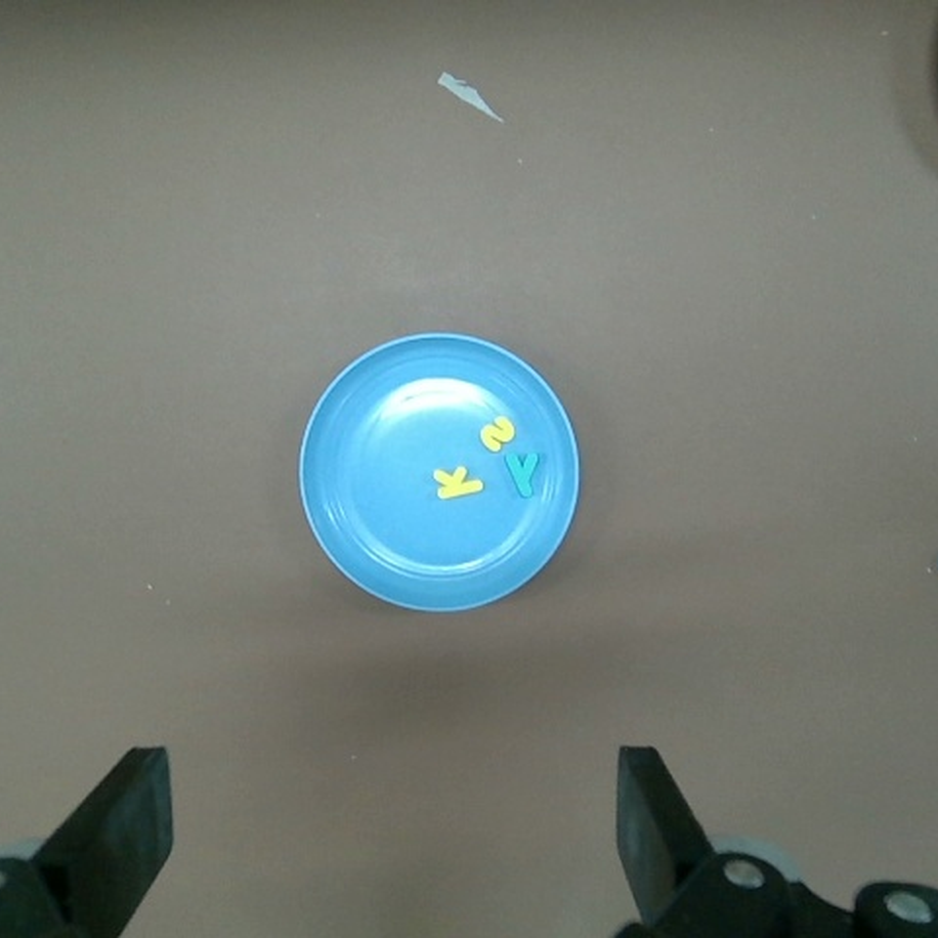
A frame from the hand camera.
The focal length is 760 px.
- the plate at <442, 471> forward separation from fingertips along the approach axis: 39.2 cm.
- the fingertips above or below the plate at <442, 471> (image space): Below.
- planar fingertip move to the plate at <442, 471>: Right: 0.9 cm, up: 3.2 cm.
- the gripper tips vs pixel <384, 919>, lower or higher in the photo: Higher.
